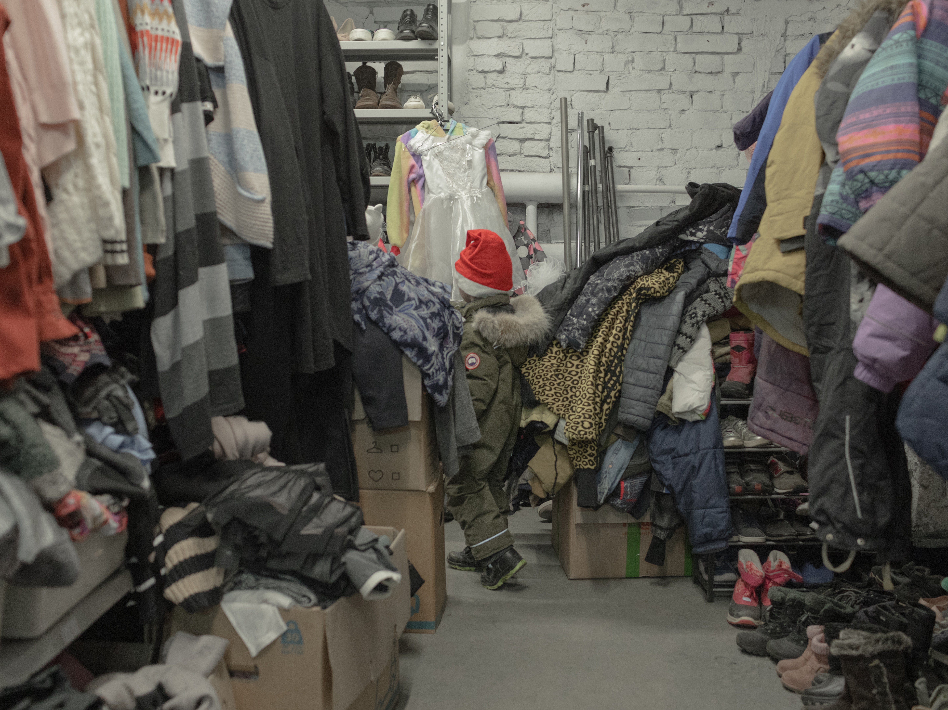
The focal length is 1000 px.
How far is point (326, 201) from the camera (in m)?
2.50
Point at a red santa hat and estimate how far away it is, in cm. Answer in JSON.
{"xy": [483, 265], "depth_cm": 318.1}
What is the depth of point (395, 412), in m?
2.69
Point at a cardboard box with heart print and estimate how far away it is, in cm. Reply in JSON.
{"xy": [398, 443], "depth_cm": 275.1}
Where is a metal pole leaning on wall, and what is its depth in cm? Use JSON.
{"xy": [565, 178], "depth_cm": 397.8}
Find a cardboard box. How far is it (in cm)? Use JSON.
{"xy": [418, 544], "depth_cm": 278.3}
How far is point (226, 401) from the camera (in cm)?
208.5
